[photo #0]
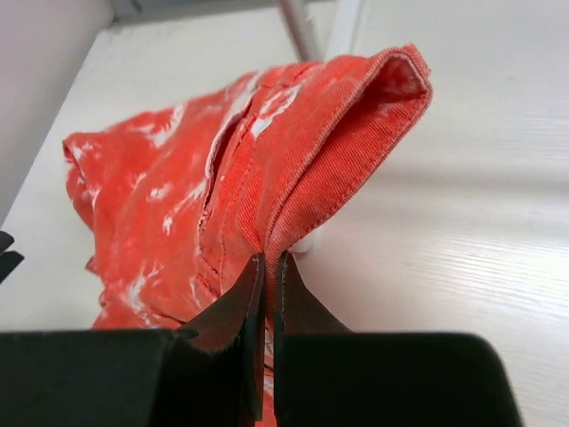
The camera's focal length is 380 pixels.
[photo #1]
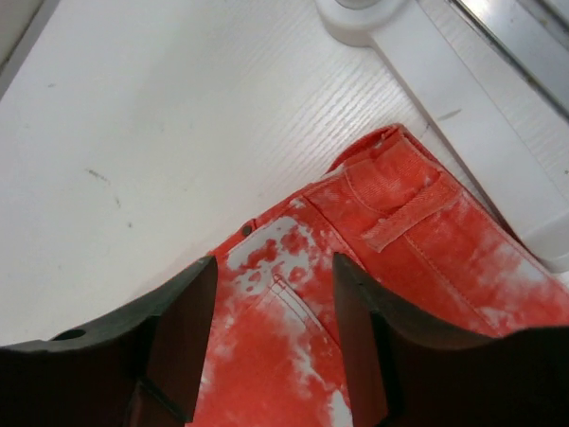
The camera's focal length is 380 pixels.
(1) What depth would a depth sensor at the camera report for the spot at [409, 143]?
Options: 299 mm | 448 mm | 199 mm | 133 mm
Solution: 199 mm
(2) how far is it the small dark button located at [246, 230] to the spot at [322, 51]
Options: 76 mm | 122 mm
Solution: 122 mm
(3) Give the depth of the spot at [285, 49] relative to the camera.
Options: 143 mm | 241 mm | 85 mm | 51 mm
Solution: 241 mm
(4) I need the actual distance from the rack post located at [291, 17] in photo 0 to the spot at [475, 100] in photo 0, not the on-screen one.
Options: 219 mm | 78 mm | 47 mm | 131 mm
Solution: 219 mm
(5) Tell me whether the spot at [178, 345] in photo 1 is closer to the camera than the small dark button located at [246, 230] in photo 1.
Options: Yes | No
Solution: Yes
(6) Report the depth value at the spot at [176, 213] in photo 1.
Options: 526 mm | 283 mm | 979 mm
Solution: 283 mm
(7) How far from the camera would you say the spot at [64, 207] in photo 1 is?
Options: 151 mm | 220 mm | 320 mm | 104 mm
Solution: 320 mm
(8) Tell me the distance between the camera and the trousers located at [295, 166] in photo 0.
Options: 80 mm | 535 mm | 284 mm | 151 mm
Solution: 151 mm
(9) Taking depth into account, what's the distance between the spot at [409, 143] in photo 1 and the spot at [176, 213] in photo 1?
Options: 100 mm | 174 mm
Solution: 174 mm
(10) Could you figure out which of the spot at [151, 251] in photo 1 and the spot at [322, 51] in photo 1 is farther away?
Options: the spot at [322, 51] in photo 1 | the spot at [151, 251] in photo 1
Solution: the spot at [151, 251] in photo 1
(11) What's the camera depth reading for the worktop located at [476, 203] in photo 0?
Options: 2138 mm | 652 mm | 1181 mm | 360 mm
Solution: 360 mm
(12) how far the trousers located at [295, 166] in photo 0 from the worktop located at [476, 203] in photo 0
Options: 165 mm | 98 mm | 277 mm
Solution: 277 mm
